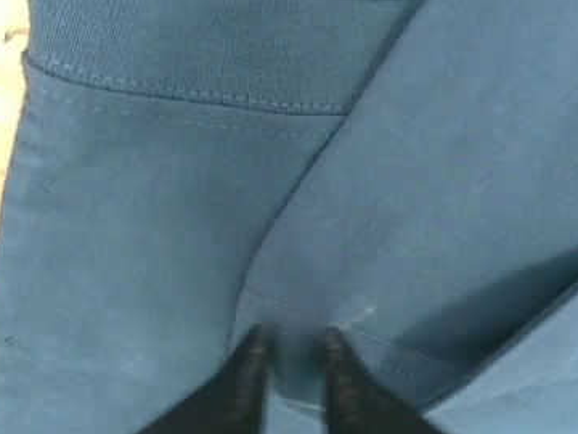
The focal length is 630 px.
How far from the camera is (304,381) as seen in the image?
15.8cm

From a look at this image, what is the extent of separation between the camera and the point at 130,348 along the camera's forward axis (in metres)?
0.153

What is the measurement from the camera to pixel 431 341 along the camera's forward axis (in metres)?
0.159

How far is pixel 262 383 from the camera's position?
125 millimetres

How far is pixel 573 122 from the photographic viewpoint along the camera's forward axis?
0.139 meters

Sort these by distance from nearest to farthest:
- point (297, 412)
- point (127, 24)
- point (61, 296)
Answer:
1. point (127, 24)
2. point (61, 296)
3. point (297, 412)

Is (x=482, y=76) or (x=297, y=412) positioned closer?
(x=482, y=76)

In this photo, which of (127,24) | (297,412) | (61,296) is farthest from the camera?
(297,412)

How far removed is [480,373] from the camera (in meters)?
0.153

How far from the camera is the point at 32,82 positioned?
0.122 metres

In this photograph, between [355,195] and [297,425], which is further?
[297,425]

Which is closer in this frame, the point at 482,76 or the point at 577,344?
the point at 482,76

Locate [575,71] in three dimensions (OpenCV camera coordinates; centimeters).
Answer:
(6.1, -3.1, 13.4)

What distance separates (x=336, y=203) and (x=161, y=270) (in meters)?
0.044

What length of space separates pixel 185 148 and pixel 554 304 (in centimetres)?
9.6

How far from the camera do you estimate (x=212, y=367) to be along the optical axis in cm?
16.0

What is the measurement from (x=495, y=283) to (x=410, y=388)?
0.117 ft

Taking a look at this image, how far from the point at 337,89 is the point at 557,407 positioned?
0.115 meters

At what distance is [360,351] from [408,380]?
1.7 centimetres

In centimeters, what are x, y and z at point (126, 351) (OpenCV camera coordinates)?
(-4.0, 3.3, 15.3)

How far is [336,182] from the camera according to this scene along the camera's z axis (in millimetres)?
140

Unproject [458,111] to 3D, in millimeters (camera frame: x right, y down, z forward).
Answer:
(36, -22, 135)

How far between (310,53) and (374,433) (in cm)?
8.0
